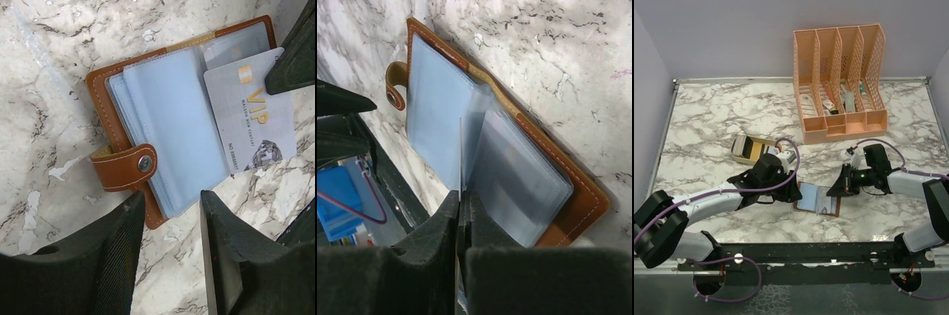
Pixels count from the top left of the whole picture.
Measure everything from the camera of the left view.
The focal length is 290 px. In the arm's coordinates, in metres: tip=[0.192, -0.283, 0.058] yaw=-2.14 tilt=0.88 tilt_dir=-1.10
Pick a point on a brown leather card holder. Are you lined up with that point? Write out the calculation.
Brown leather card holder: pixel (119, 126)
Going straight down, the gripper lands at: (146, 184)
Error right in the image ≈ -0.015 m
Error up in the image ≈ 0.036 m
Image right, in the arm's axes = (cos(yaw), sin(yaw)) = (cos(-2.14), sin(-2.14)) = (-0.539, -0.842)
Image up, in the arm's axes = (-sin(yaw), cos(yaw)) = (0.842, -0.539)
Move = error right × image right + error up × image up = -0.015 × (-0.539, -0.842) + 0.036 × (0.842, -0.539) = (0.038, -0.007) m
New position = tip + move = (0.192, -0.283) + (0.038, -0.007) = (0.230, -0.290) m
Length of the move = √(0.038² + (-0.007)²) = 0.039 m
Lined up (within 0.02 m)? 0.039 ≥ 0.02, so no
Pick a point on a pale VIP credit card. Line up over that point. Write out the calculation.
Pale VIP credit card: pixel (247, 115)
Going straight down, the gripper lands at: (146, 184)
Error right in the image ≈ 0.074 m
Error up in the image ≈ 0.044 m
Image right, in the arm's axes = (cos(yaw), sin(yaw)) = (cos(-2.14), sin(-2.14)) = (-0.539, -0.842)
Image up, in the arm's axes = (-sin(yaw), cos(yaw)) = (0.842, -0.539)
Move = error right × image right + error up × image up = 0.074 × (-0.539, -0.842) + 0.044 × (0.842, -0.539) = (-0.003, -0.086) m
New position = tip + move = (0.192, -0.283) + (-0.003, -0.086) = (0.189, -0.369) m
Length of the move = √((-0.003)² + (-0.086)²) = 0.086 m
Lined up already (within 0.02 m)? 0.086 ≥ 0.02, so no
